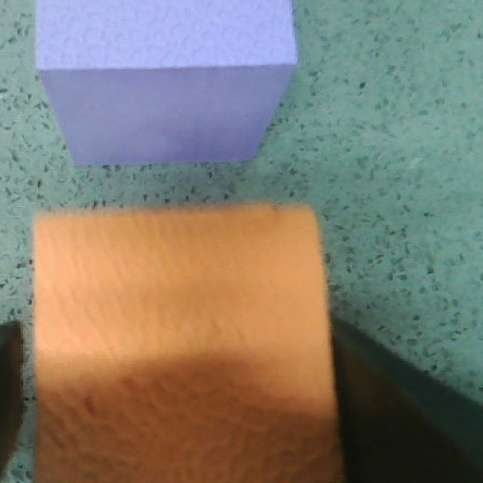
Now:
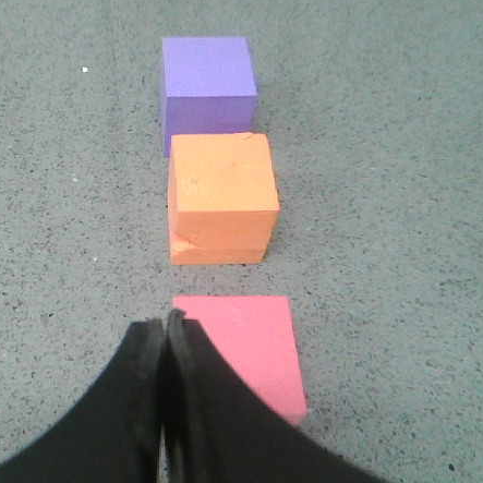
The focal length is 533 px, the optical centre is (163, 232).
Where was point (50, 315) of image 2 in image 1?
out of view
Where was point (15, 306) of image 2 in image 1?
out of view
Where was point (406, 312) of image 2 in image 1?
out of view
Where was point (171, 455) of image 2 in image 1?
on the gripper
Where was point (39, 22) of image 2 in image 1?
out of view
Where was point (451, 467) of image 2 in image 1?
out of view
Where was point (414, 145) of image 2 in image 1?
out of view
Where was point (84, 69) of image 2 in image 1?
out of view
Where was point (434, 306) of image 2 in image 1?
out of view
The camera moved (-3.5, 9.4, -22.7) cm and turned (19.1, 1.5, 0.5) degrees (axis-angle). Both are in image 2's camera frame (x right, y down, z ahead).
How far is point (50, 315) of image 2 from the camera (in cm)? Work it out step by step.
In image 1: out of view, so can't triangulate
Depth by eye ~ 32.9 cm
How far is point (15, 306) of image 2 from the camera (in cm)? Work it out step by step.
In image 1: out of view, so can't triangulate
Depth by eye ~ 33.1 cm
